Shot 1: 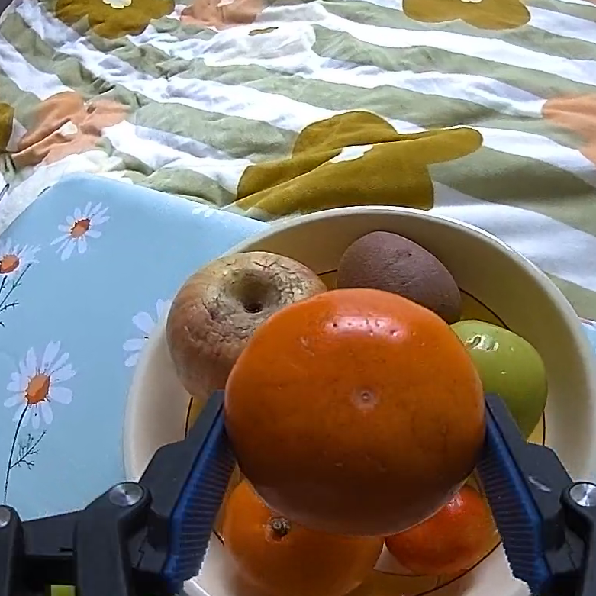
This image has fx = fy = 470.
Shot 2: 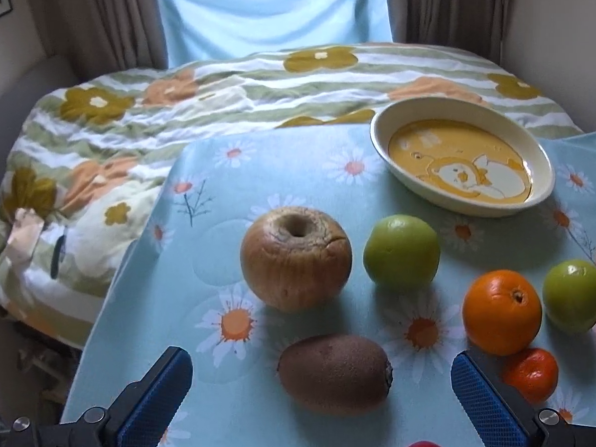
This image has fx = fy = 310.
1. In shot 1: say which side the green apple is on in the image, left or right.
Right
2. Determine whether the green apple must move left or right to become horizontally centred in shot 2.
Left
